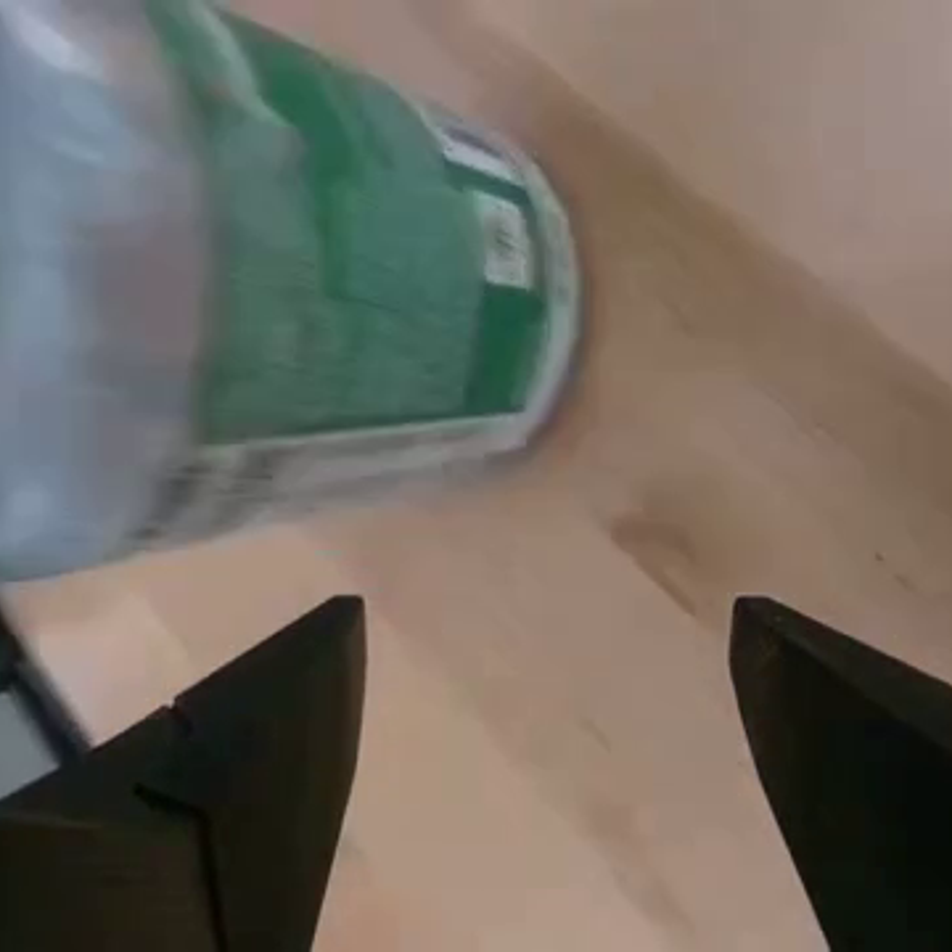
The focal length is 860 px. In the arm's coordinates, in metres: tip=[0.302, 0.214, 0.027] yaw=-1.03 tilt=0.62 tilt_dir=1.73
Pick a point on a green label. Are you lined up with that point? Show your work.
Green label: pixel (374, 268)
Spot straight below the gripper: (668, 569)
Gap right in the picture: about -0.011 m
Gap up in the picture: about 0.043 m
Picture right, in the arm's axes = (cos(yaw), sin(yaw)) = (cos(-1.03), sin(-1.03)) = (0.515, -0.857)
Picture up, in the arm's axes = (-sin(yaw), cos(yaw)) = (0.857, 0.515)
Move = gap right * picture right + gap up * picture up = -0.011 * (0.515, -0.857) + 0.043 * (0.857, 0.515) = (0.031, 0.032) m
New position = tip + move = (0.302, 0.214) + (0.031, 0.032) = (0.333, 0.246) m
Length of the move = sqrt(0.031^2 + 0.032^2) = 0.045 m
Lined up (within 0.02 m)? 0.045 >= 0.02, so no
